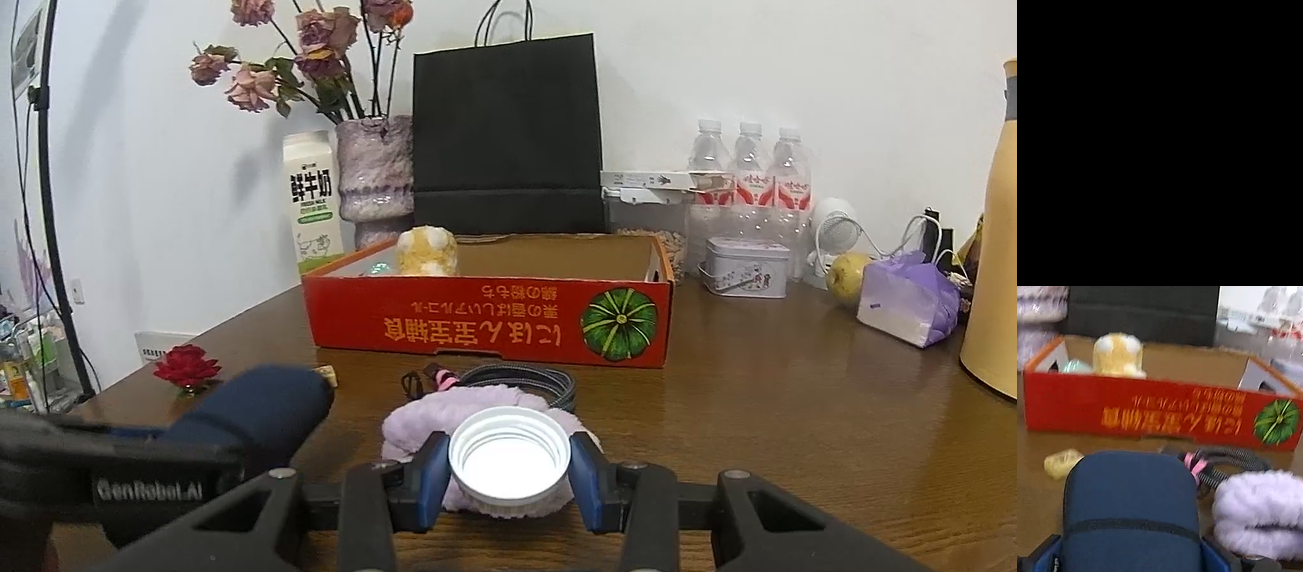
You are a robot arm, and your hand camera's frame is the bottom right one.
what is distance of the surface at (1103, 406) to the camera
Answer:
34.6cm
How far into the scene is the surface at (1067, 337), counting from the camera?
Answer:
52.6cm
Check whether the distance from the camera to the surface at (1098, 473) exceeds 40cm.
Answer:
nope
